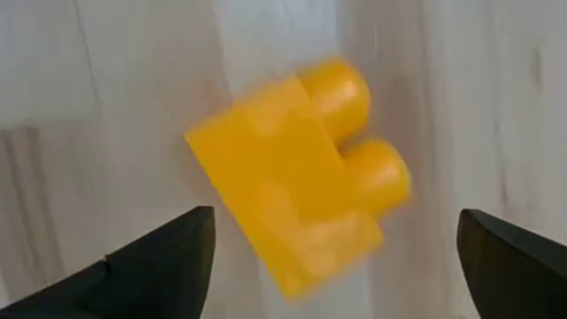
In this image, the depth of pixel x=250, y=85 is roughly 15.9 centimetres.
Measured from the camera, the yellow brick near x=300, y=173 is 13.5 centimetres away.
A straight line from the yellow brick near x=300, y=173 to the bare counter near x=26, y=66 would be 9.6 centimetres long.
